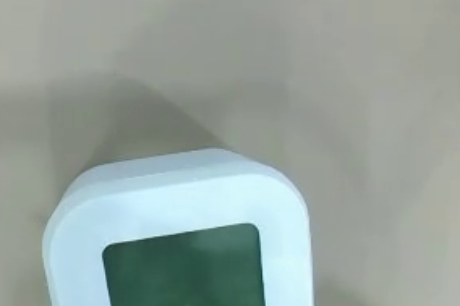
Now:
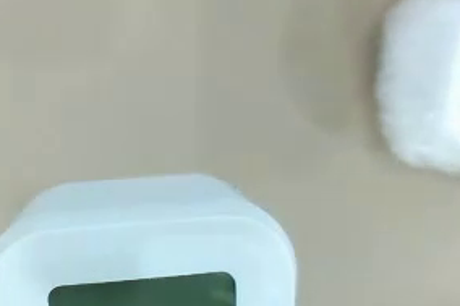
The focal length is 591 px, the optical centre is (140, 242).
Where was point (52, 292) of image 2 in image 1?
moved
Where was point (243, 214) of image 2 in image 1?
moved
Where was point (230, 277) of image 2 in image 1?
moved
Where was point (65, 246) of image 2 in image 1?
moved
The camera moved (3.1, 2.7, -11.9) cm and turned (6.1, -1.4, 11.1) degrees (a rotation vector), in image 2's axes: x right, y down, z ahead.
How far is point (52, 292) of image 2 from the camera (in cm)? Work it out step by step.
Match in image 1: it moved, so can't triangulate
Estimated depth: about 11.2 cm
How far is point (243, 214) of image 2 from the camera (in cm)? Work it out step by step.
Match in image 1: it moved, so can't triangulate
Estimated depth: about 11.2 cm
